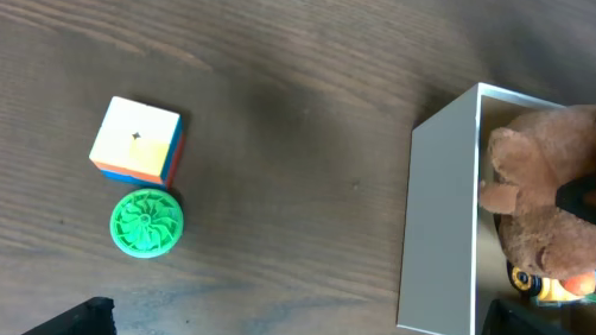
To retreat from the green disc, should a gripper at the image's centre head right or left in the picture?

Right

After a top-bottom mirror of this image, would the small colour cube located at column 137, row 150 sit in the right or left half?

Left

